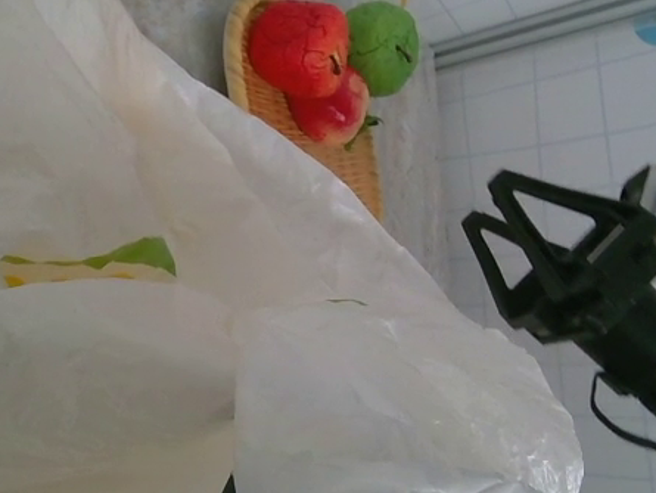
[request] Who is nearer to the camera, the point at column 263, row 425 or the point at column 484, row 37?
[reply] The point at column 263, row 425.
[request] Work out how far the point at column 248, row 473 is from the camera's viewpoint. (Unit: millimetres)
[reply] 81 mm.
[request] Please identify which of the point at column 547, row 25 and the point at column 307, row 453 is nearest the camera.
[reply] The point at column 307, row 453.
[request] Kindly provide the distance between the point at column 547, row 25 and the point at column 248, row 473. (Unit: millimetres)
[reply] 834 mm.
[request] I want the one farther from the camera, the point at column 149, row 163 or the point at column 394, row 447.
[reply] The point at column 149, row 163.
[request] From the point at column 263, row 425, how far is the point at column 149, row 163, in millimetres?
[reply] 172 mm.
